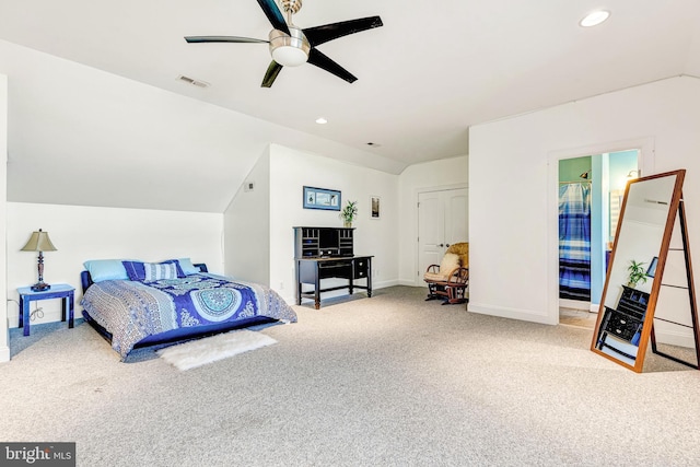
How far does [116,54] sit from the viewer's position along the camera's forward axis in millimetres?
2977

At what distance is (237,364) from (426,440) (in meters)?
1.73

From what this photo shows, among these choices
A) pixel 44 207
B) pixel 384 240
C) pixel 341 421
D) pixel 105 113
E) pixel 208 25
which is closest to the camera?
pixel 341 421

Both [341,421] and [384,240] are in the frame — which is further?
[384,240]

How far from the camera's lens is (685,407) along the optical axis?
222 centimetres

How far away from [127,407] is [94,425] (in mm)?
226

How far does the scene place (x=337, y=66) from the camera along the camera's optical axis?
2600 mm

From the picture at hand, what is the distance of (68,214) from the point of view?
464cm

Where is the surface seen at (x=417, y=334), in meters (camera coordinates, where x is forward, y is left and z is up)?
(3.85, -0.75, -1.12)

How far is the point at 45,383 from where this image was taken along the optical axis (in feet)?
8.47

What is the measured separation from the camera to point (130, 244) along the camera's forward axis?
16.9 ft

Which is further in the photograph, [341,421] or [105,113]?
[105,113]

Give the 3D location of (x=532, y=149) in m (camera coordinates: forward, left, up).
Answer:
(4.41, -2.32, 1.07)

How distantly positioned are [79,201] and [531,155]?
5986 millimetres

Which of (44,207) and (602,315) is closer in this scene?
(602,315)

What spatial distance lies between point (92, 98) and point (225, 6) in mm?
2125

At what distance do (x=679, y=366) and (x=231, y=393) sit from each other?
362 centimetres

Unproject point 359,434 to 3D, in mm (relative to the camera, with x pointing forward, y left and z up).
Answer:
(1929, -52, -1122)

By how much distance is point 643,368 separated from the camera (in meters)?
2.87

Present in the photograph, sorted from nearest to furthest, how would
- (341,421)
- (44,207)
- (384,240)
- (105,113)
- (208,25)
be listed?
(341,421), (208,25), (105,113), (44,207), (384,240)

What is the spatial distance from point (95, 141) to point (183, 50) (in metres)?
1.93

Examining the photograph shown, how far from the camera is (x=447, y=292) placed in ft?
18.1

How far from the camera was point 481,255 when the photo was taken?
4832 millimetres
